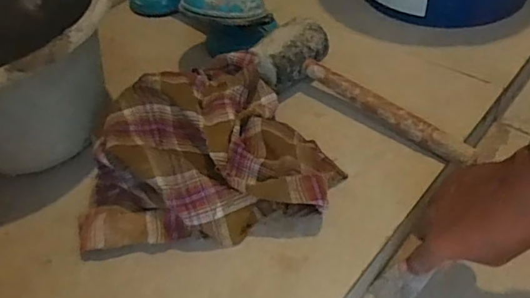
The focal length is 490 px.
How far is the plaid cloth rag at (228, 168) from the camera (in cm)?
52.3
